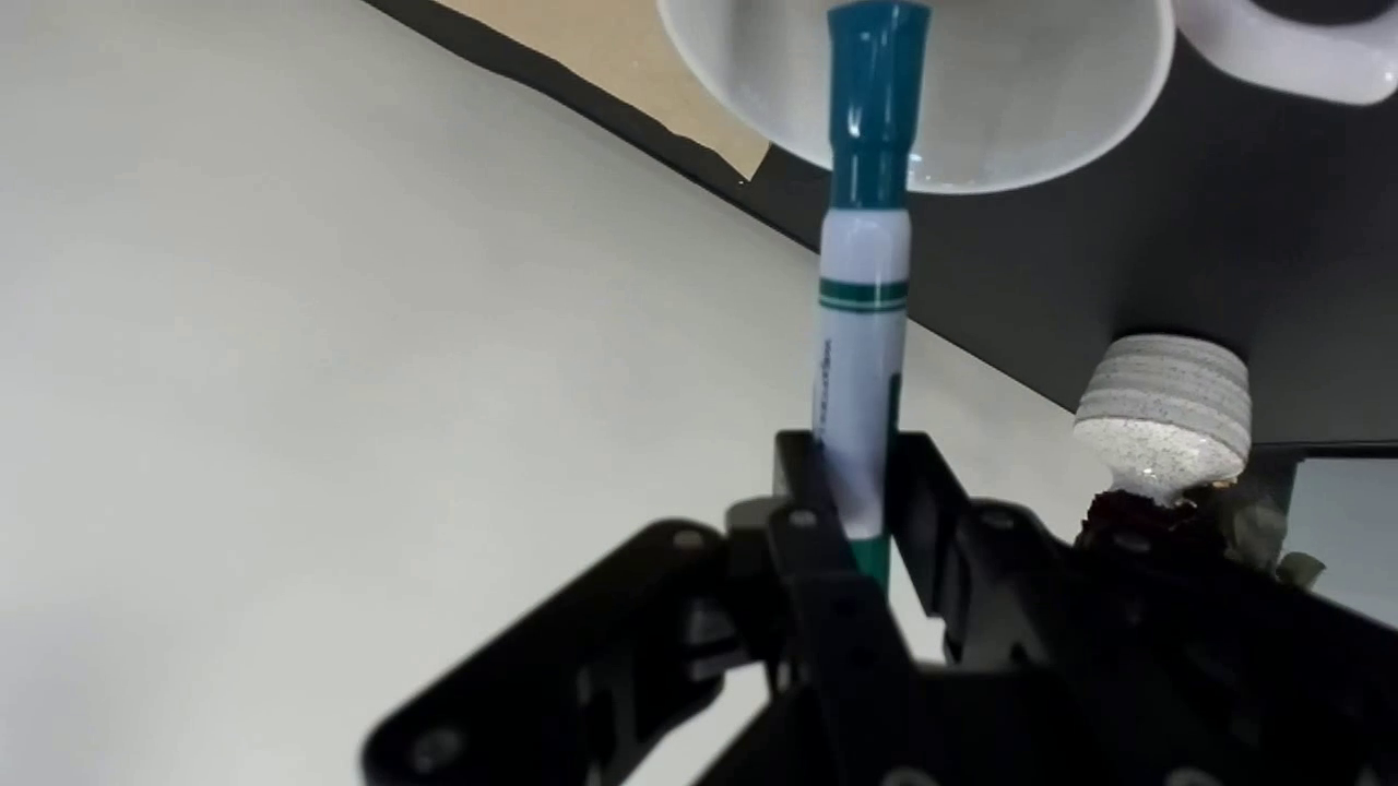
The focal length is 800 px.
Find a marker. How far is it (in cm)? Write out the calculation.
Pixel: (866, 421)
Opposite edges: (819, 289), (907, 295)
Size in the image = sqrt((907 - 819)**2 + (295 - 289)**2) = 88 px
Actual size ~ 1.6 cm
Depth = focal length * actual size / size in the image = 800 * 1.6 / 88 = 14.5 cm
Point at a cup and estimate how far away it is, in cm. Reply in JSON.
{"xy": [1045, 72], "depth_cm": 16.5}
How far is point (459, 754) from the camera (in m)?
0.081
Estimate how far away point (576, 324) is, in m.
0.525
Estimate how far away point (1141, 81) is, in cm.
13.5
